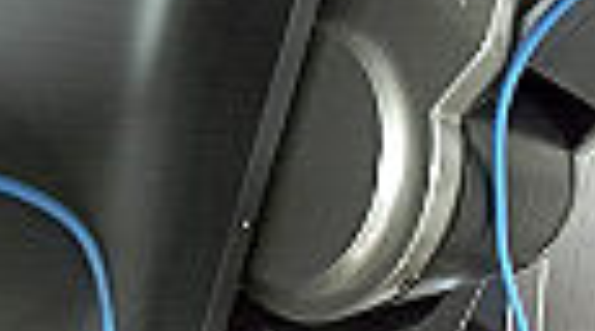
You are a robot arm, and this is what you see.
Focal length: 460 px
What depth would a depth sensor at the camera report for the point at (23, 2)? Answer in a sentence. The point at (23, 2) sits about 14.6 cm away.
Tell me the distance between the point at (504, 106) and the point at (416, 7). Answer in a sentence. I'd say 4.3 cm.
How far does the point at (23, 2) sit from the point at (59, 74)? Answer in a sentence. That's roughly 2.3 cm.
How much distance lies between the point at (390, 23) and the point at (400, 111), point to point? Tell me briefly. About 3.2 cm apart.
How far into the scene is the point at (390, 23), counting from the camera? Tell me briefly. Around 15.8 cm.
I want to know how far the point at (400, 111) is from the camera. Answer in a sentence. I'd say 14.9 cm.
What's the distance from my viewpoint to the point at (59, 74)? Tell me briefly. About 15.6 cm from the camera.
